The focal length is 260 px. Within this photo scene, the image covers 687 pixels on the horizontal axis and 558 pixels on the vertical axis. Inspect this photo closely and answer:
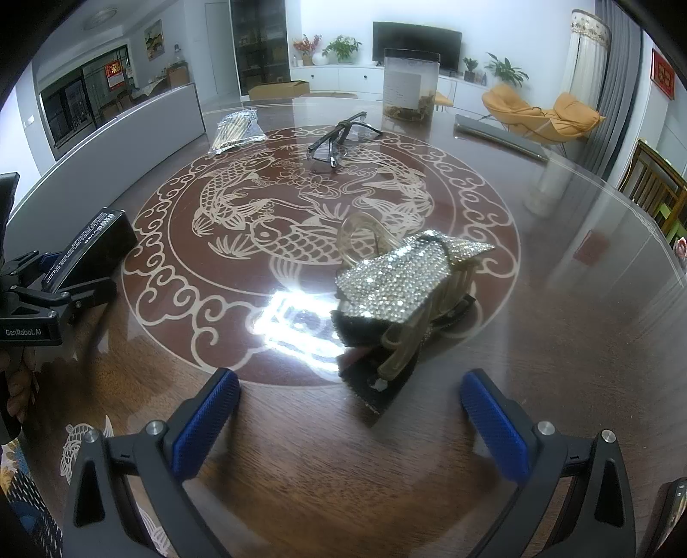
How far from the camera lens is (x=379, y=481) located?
91mm

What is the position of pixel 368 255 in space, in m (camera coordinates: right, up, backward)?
(0.014, 0.024, -0.164)

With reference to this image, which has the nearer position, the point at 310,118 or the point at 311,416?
the point at 311,416

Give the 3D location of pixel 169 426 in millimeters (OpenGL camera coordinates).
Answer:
(-58, -44, -65)

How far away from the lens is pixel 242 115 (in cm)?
30.1

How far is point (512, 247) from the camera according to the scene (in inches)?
6.96

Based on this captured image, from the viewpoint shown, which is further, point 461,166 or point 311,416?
point 461,166

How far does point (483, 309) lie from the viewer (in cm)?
14.3

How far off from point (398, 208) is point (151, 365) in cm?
20.2

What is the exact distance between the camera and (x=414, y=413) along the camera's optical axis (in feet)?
0.360

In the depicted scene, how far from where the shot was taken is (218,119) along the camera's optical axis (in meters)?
0.379

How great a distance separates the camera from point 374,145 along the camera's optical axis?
27.3 cm

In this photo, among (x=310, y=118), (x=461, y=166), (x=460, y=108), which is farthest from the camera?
(x=460, y=108)

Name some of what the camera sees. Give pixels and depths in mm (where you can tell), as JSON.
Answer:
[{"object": "flat grey tablet", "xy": [500, 137], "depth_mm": 333}, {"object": "rhinestone hair clip", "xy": [395, 292]}, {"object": "clear jar", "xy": [410, 84]}]

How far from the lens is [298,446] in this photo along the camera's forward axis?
0.327 ft

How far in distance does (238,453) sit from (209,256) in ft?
0.414

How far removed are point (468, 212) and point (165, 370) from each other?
245mm

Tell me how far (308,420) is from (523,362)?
12.0 centimetres
